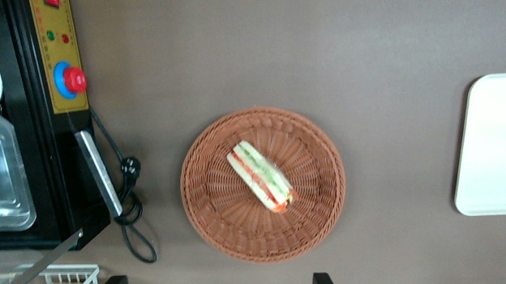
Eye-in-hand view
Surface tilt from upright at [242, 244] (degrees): 37
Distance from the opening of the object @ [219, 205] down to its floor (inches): 1.7
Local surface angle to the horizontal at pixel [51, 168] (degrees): 43
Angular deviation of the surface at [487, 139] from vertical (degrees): 90
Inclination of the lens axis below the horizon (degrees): 79
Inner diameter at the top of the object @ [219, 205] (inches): 10.8
